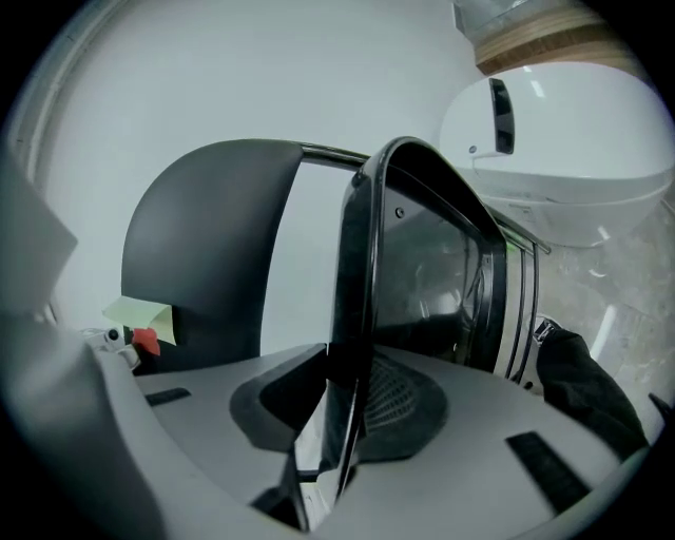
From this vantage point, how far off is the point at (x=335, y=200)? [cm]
I'd say 44.8 centimetres.
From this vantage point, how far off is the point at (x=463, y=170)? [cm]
I'd say 32.9 centimetres.
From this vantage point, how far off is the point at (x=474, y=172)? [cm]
I'd say 29.8 centimetres.
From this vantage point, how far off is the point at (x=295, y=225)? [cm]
I'd say 44.3 centimetres.
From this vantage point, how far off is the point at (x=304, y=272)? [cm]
I'd say 47.4 centimetres.
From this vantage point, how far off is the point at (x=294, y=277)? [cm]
I'd say 47.0 centimetres.
